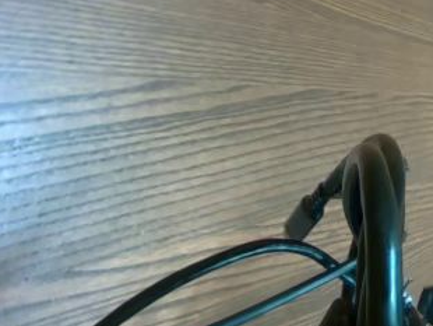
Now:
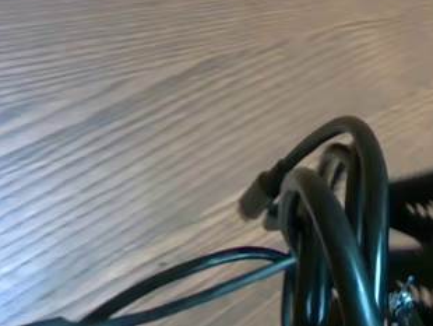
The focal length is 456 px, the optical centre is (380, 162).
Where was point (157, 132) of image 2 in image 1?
[255, 138]
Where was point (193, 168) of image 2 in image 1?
[272, 179]
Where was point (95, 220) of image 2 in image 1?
[186, 197]
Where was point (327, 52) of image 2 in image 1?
[404, 115]
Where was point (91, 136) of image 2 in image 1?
[207, 124]
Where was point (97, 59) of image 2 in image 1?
[232, 61]
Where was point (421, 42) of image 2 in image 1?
out of view
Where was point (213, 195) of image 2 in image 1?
[279, 208]
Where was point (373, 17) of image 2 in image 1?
out of view
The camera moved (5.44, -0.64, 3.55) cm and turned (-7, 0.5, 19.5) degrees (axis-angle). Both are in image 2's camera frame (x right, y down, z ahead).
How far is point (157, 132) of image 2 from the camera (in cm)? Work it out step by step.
Same point in image 1: (255, 138)
Lens distortion: small
Without the rotation = (255, 138) rotated by (7, -0.5, -19.5) degrees = (239, 127)
Parallax in x = 239 − 157 = 82 px
Pixels from centre = 239 − 380 = -141 px
Depth = (focal length × move right − pixels from centre × move ahead) / parallax = (456 × 5.44 − (-141) × 3.55) / 82 = (2480.64 − (-500.55)) / 82 = 2981.19 / 82 = 36.4 cm
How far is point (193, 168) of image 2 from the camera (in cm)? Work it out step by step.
Same point in image 1: (272, 179)
Lens distortion: small
Without the rotation = (272, 179) rotated by (7, -0.5, -19.5) degrees = (271, 160)
Parallax in x = 271 − 193 = 78 px
Pixels from centre = 271 − 380 = -109 px
Depth = (focal length × move right − pixels from centre × move ahead) / parallax = (456 × 5.44 − (-109) × 3.55) / 78 = (2480.64 − (-386.95)) / 78 = 2867.59 / 78 = 36.8 cm
